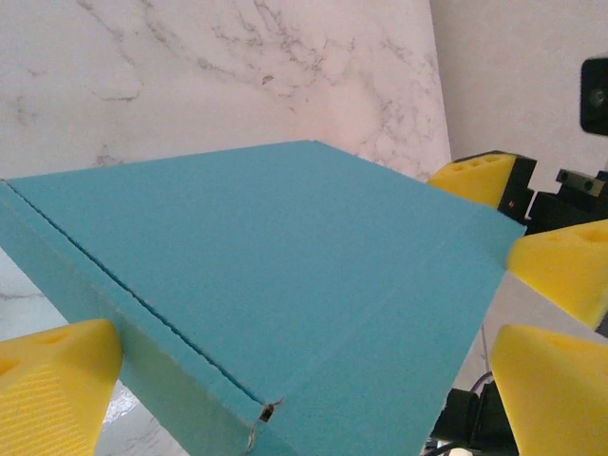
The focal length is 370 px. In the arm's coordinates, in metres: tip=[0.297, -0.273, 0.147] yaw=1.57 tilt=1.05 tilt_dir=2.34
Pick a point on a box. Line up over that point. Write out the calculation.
Box: at (285, 256)
Where the gripper would land: (306, 342)
Offset right in the image ≈ 0.011 m, ignoring height (the point only appears left of the landing spot because of the viewpoint)
Offset up in the image ≈ 0.023 m
Image right, in the arm's axes = (cos(yaw), sin(yaw)) = (cos(1.57), sin(1.57)) = (0.001, 1.000)
Image up, in the arm's axes = (-sin(yaw), cos(yaw)) = (-1.000, 0.001)
Move = offset right × image right + offset up × image up = 0.011 × (0.001, 1.000) + 0.023 × (-1.000, 0.001) = (-0.023, 0.011) m
Target = tip + move = (0.297, -0.273) + (-0.023, 0.011) = (0.274, -0.262) m
Distance to move = √((-0.023)² + 0.011²) = 0.025 m
Lined up already (within 0.02 m)? 0.025 ≥ 0.02, so no
